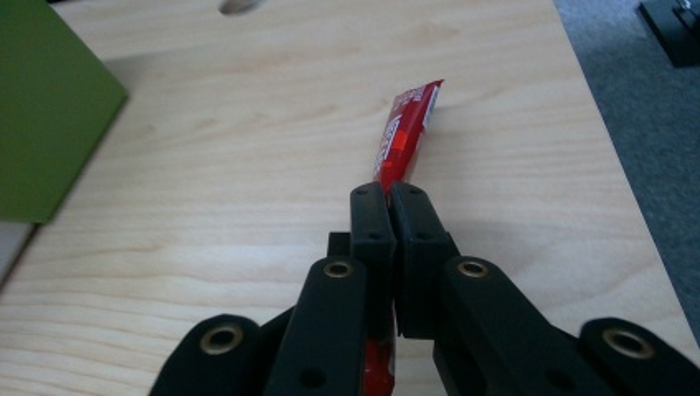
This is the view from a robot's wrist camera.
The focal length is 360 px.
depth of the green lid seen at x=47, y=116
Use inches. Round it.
It's 9 inches away.
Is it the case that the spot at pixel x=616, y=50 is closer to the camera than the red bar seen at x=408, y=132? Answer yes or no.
No
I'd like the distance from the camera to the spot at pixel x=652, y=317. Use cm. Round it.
Its depth is about 12 centimeters.
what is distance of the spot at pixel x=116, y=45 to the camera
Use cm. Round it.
Close to 35 centimeters.
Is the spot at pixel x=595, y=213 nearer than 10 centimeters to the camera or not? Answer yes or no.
No
